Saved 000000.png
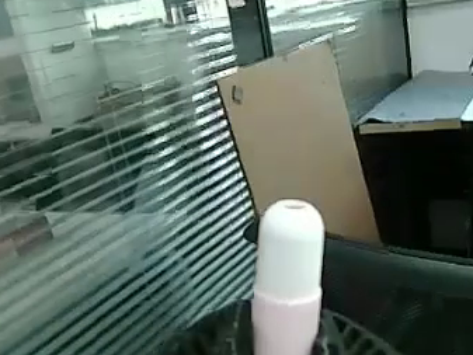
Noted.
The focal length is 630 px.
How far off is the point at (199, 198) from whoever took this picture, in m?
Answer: Approx. 1.168 metres.
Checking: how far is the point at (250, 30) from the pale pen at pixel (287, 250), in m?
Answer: Approx. 1.183 metres.
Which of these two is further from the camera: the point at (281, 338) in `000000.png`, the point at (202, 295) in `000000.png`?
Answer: The point at (202, 295) in `000000.png`.
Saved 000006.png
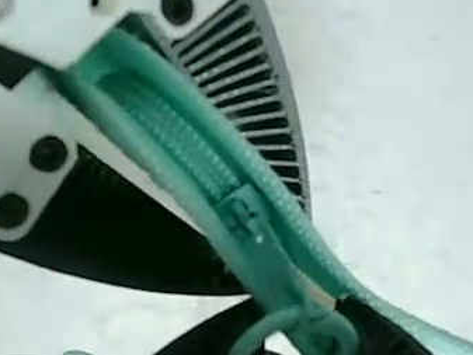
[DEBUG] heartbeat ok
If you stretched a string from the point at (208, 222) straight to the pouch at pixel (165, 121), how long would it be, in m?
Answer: Approx. 0.025 metres.
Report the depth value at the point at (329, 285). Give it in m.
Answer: Approx. 0.135 metres.
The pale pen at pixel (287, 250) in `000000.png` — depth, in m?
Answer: Approx. 0.129 metres.
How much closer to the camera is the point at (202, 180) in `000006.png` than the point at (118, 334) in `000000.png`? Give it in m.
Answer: 0.861 metres.
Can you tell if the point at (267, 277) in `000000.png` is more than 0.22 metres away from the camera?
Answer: No.
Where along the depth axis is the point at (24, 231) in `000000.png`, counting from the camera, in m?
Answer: Approx. 0.867 metres.
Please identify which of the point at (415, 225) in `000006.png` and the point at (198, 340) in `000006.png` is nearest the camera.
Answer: The point at (198, 340) in `000006.png`.
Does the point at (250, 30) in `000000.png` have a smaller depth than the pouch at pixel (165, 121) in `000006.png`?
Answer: No.
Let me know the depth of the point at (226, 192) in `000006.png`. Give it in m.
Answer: Approx. 0.130 metres.
